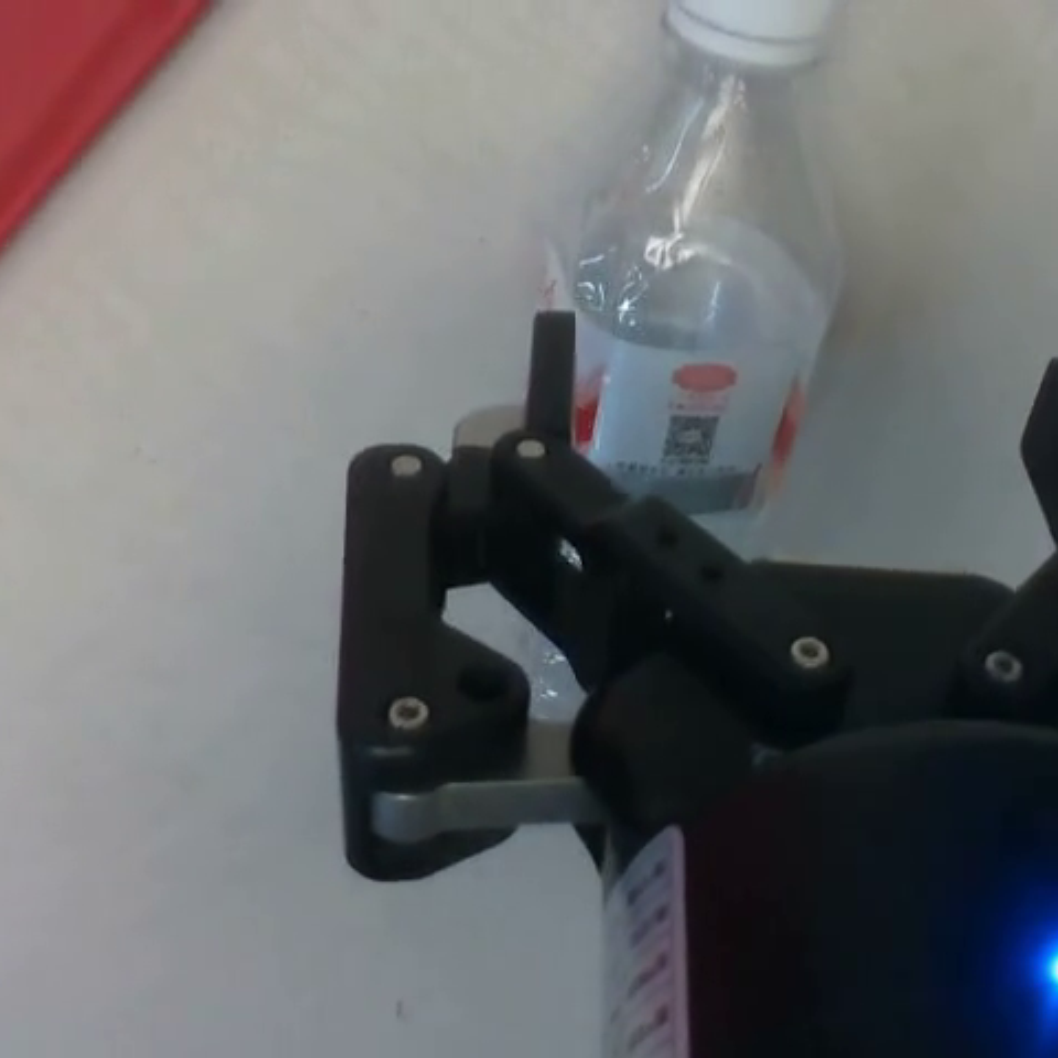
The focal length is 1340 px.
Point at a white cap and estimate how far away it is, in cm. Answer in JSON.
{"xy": [746, 31], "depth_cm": 25.4}
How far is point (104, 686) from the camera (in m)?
0.434
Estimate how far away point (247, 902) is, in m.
0.520
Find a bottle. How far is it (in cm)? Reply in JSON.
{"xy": [697, 265], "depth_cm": 27.5}
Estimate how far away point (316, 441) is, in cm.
37.1
